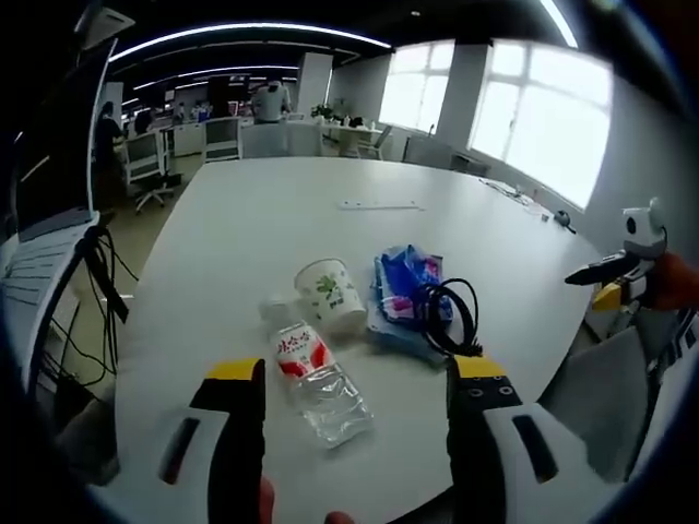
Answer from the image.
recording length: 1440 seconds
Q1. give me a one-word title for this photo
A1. tabletop

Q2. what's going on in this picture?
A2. a gripper is held over a white table in an office, with a plastic bottle, a paper cup, some blue packets and a coiled black cable in front of it.

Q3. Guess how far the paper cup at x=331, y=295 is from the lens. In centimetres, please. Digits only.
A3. 25.6

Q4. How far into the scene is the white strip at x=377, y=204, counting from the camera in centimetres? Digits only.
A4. 64.4

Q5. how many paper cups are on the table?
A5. there's one paper cup.

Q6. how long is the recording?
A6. 1440 seconds

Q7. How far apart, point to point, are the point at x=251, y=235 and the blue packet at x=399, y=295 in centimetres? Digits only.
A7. 30.4

